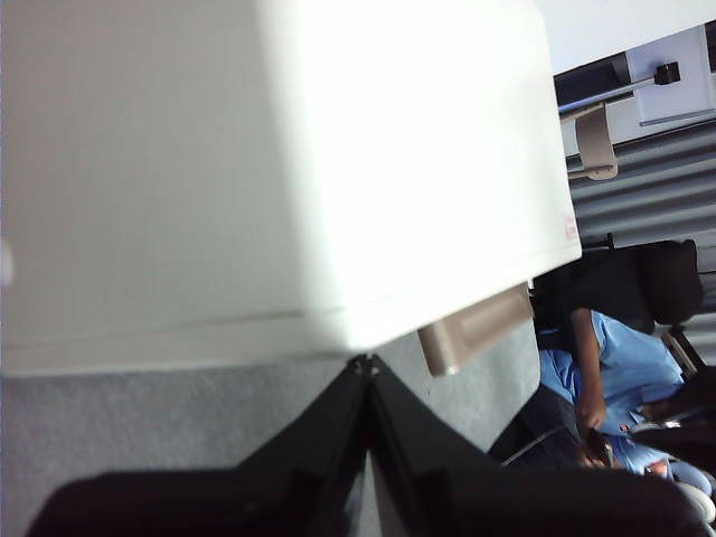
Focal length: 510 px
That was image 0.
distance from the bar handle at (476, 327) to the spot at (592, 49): 1.481 metres
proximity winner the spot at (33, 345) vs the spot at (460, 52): the spot at (33, 345)
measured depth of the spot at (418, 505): 0.068 metres
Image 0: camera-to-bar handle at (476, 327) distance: 0.235 metres
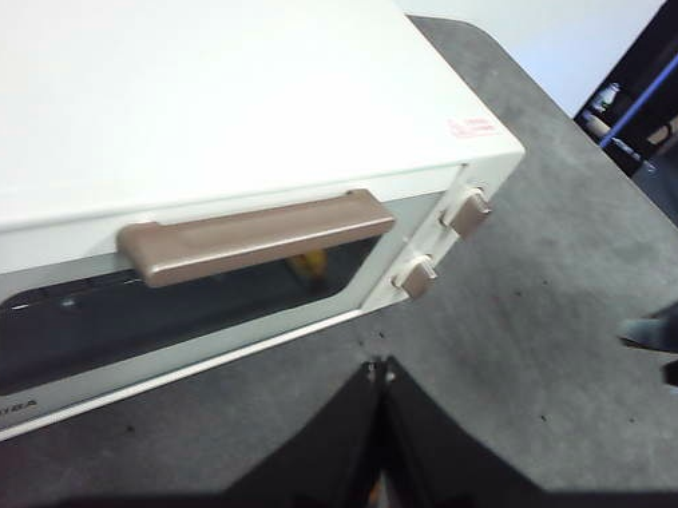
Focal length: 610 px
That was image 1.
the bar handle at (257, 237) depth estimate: 0.274 metres
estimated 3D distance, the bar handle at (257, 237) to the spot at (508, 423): 0.343 metres
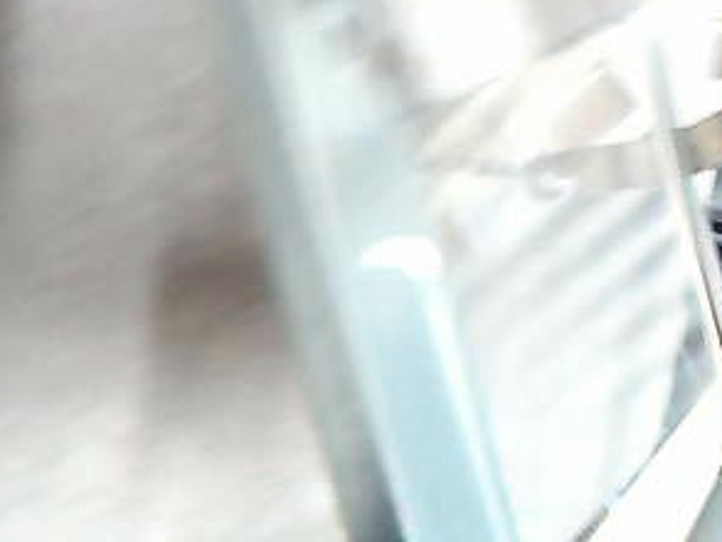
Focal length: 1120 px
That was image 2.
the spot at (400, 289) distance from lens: 0.159 metres
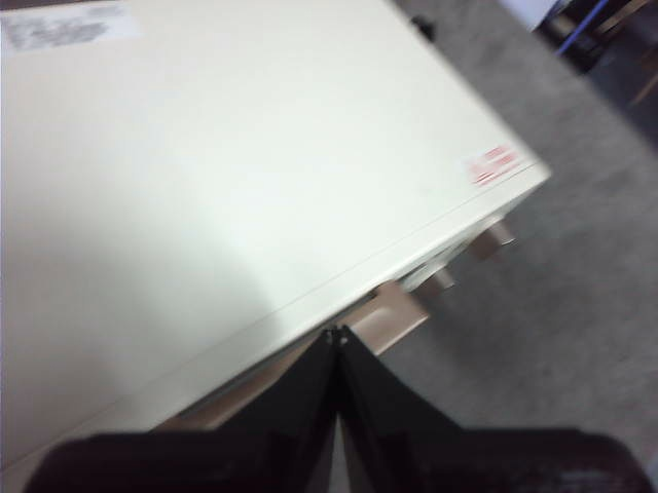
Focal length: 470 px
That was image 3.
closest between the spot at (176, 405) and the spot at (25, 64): the spot at (176, 405)
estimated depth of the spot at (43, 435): 0.152 metres
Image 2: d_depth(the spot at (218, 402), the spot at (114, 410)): 0.037 metres
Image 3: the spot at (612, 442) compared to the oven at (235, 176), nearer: the spot at (612, 442)
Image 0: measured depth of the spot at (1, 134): 0.165 metres
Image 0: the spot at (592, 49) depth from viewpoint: 1.435 metres
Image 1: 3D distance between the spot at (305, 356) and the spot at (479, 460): 0.407 metres
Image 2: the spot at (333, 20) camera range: 0.182 metres
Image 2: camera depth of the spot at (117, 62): 0.202 metres
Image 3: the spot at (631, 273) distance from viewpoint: 0.604 metres
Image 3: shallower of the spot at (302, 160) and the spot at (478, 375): the spot at (302, 160)
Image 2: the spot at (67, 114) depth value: 0.192 metres
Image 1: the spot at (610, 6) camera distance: 1.348 metres
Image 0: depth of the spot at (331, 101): 0.133 metres
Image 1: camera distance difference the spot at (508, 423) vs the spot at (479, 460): 0.434 metres
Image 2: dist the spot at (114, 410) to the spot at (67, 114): 0.058 metres
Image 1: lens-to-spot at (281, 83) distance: 0.343 metres
